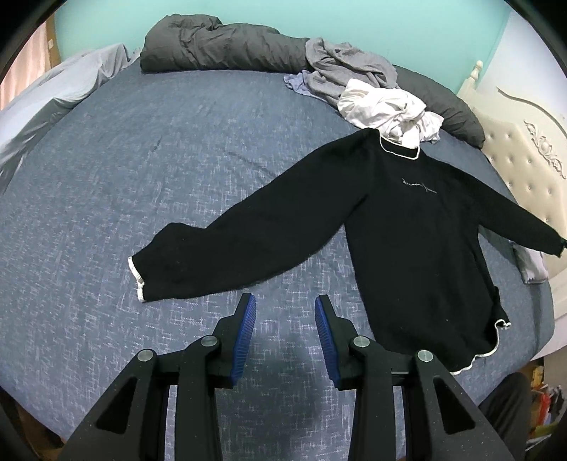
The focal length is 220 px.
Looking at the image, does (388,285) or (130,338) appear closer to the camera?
(130,338)

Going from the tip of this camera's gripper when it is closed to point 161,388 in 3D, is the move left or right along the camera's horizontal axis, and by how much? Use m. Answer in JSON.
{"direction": "left", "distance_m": 0.047}

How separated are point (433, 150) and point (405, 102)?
0.280m

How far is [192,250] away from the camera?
0.766 ft

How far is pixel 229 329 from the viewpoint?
8.8cm

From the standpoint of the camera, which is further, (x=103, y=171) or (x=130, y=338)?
(x=103, y=171)

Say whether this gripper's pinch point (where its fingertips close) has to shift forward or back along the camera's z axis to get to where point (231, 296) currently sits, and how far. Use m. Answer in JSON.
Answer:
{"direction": "forward", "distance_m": 0.114}

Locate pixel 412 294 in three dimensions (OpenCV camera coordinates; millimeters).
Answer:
(201, 81, 293)

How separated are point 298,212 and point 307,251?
5.5 centimetres

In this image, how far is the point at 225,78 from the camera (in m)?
0.560

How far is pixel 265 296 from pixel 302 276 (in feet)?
0.187

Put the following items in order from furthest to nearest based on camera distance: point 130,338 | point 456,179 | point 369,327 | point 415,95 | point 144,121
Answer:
1. point 415,95
2. point 456,179
3. point 144,121
4. point 369,327
5. point 130,338

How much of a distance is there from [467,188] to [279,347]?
2.437 ft

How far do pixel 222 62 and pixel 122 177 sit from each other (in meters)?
0.613

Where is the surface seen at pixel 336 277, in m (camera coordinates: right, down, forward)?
(0.073, 0.048, 0.295)

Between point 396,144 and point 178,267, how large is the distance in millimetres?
620

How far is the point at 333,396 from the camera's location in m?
0.204

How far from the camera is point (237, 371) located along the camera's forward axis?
0.071 meters

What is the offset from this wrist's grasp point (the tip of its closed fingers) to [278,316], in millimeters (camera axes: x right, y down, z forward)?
(-7, 53, 118)

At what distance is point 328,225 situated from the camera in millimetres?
307

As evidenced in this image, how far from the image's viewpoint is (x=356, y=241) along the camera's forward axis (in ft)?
1.062

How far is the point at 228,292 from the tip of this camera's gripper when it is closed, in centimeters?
13.5

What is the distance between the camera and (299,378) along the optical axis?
0.211m

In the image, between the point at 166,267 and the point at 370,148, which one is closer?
the point at 166,267

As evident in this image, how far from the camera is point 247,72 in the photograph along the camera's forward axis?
61.5cm

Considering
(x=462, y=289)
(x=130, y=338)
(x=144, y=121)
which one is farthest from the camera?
(x=144, y=121)

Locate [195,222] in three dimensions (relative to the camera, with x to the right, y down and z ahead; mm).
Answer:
(-120, -27, 279)
